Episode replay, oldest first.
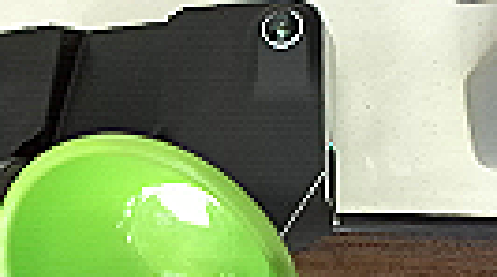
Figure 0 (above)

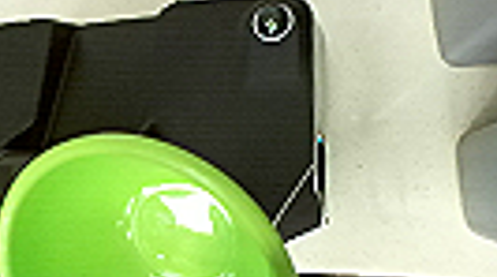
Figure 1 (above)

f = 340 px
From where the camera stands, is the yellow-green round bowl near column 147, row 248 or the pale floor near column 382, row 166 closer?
yellow-green round bowl

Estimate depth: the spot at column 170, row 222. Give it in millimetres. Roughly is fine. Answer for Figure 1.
154

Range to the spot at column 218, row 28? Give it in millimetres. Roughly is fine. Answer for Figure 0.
490

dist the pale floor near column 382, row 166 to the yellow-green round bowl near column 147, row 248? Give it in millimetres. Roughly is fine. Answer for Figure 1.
633

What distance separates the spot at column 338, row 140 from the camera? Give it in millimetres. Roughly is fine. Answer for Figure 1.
716

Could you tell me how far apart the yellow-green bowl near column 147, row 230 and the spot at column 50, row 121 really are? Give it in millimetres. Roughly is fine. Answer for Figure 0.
457

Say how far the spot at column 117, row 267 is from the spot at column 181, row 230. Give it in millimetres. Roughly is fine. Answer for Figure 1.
35

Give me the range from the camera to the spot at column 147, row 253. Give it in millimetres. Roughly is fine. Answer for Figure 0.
164

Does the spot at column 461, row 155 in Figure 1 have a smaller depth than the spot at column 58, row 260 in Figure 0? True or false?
false

